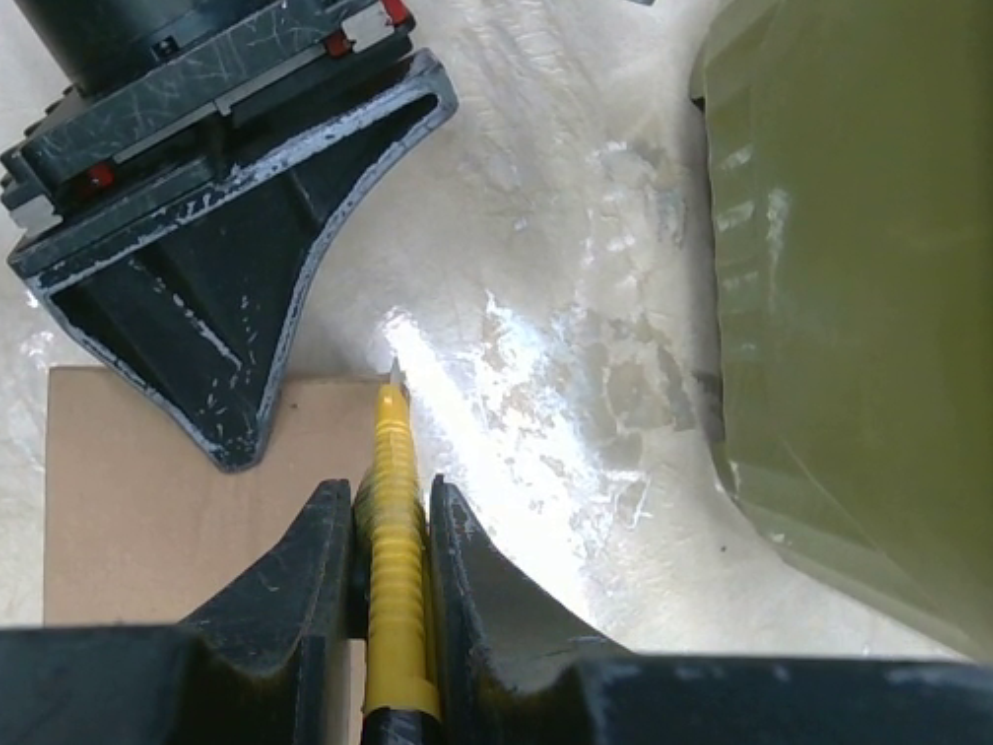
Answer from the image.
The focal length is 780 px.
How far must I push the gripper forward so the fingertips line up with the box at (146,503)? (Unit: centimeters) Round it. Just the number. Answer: 4
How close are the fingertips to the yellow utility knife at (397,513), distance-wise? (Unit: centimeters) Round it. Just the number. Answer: 2
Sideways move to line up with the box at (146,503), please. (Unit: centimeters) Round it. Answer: left 7
